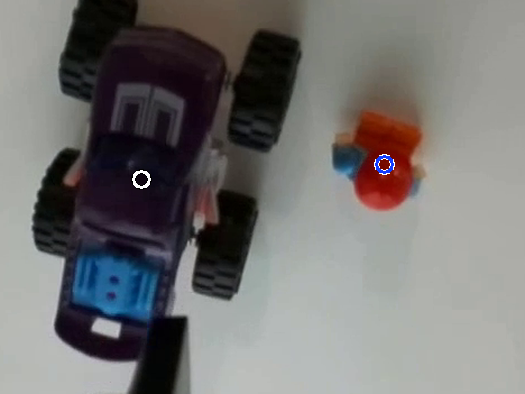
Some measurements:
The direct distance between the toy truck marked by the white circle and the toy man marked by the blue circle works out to six centimetres.
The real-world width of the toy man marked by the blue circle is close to two centimetres.
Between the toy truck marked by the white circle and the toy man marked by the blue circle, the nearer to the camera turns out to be the toy truck.
